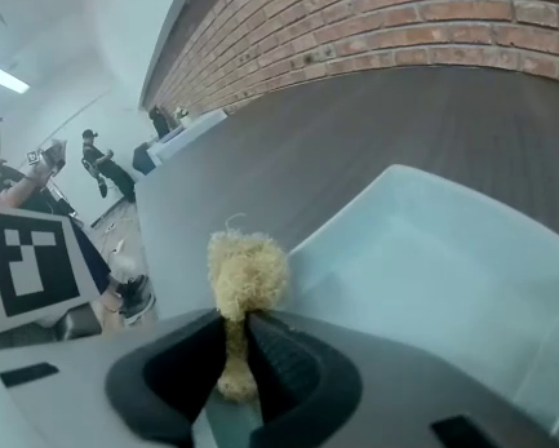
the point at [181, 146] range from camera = 1.152m
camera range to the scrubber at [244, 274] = 0.107m
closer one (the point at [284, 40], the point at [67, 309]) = The point at [67, 309]
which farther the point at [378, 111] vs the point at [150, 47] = The point at [150, 47]
